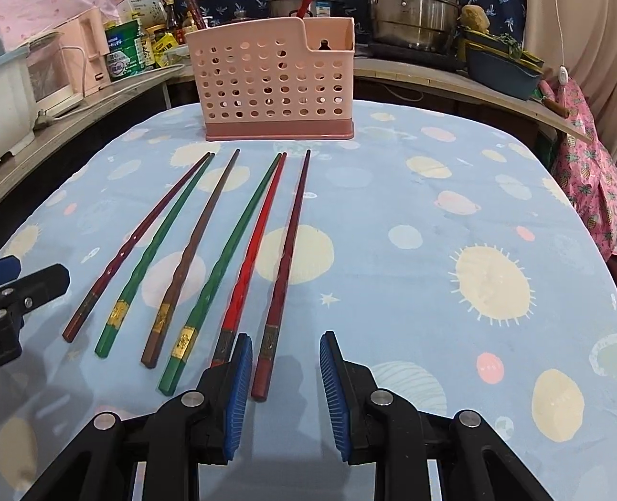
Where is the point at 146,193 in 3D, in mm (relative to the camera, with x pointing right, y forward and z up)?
(-160, 261, 60)

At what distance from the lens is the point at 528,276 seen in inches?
6.86

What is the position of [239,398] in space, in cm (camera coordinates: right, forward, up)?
(-2.2, 8.5, -4.8)

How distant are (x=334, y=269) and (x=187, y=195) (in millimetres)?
154

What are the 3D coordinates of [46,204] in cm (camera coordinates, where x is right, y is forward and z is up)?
(-34.3, 27.3, 6.9)

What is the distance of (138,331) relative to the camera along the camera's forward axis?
152mm

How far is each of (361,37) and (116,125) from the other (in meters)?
0.959

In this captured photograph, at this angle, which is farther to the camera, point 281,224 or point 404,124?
point 404,124

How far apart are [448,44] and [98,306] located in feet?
3.210

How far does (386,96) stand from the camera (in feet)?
2.085

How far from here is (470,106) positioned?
62.4 cm

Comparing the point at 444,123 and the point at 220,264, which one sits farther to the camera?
the point at 444,123

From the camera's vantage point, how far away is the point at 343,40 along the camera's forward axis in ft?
0.946

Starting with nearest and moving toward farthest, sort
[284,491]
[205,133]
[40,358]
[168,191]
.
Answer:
1. [284,491]
2. [40,358]
3. [168,191]
4. [205,133]

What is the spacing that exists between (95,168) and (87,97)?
0.403 metres

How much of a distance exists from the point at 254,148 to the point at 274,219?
0.134 metres

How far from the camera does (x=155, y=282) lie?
179 mm

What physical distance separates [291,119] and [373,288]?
23.1 centimetres

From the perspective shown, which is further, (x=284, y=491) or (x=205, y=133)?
(x=205, y=133)

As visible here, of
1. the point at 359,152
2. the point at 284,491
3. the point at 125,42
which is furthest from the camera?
the point at 125,42

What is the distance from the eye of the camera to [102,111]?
0.377m

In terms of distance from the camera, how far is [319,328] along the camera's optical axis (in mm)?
155

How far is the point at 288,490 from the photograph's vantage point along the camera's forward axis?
0.314 feet
